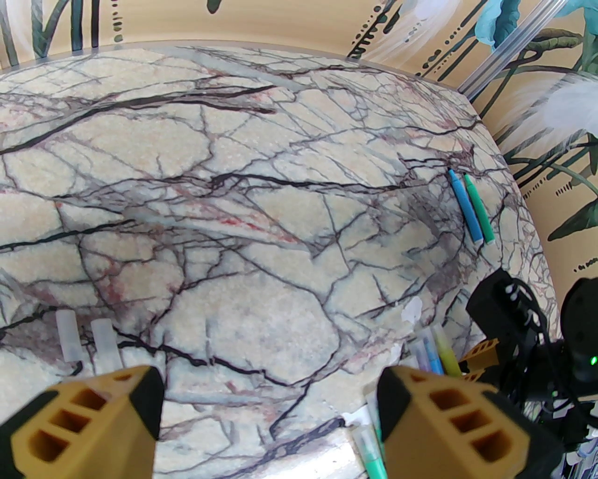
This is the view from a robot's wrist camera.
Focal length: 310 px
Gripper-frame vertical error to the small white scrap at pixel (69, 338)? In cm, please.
5.7 centimetres down
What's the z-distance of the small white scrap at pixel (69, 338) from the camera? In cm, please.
approximately 16.5 centimetres
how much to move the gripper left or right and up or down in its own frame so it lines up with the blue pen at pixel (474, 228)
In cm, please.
29.9 centimetres right; 8.1 centimetres down
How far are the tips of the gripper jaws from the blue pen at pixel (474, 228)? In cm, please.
approximately 39.8 centimetres
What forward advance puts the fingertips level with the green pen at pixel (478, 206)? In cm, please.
approximately 28.6 centimetres
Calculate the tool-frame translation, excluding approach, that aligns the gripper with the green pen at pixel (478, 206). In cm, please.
32.9 centimetres right; 6.4 centimetres down
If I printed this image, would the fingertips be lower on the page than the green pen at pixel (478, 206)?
yes
